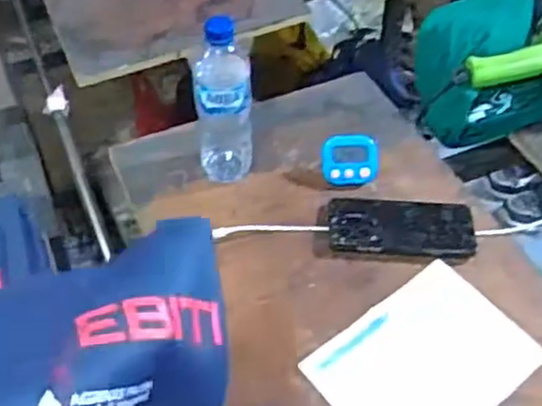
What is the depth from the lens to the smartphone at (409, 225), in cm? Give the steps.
Edge pixels: (325, 223), (474, 231)
Actual span parallel to the image plane ≈ 17.5 cm
Apparent span = √((474 − 325)² + (231 − 223)²) = 149 px
Focal length ≈ 690 px
Distance = focal length × actual span / apparent span = 690 × 17.5 / 149 = 81.0 cm
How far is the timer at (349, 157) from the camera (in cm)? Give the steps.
Edge pixels: (320, 160), (379, 160)
Actual span parallel to the image plane ≈ 7.4 cm
Apparent span = 379 − 320 = 59 px
Distance = focal length × actual span / apparent span = 690 × 7.4 / 59 = 86.5 cm
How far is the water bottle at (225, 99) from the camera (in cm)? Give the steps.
Edge pixels: (218, 14), (230, 182)
Actual span parallel to the image plane ≈ 20.1 cm
Apparent span = √((230 − 218)² + (182 − 14)²) = 168 px
Distance = focal length × actual span / apparent span = 690 × 20.1 / 168 = 82.6 cm
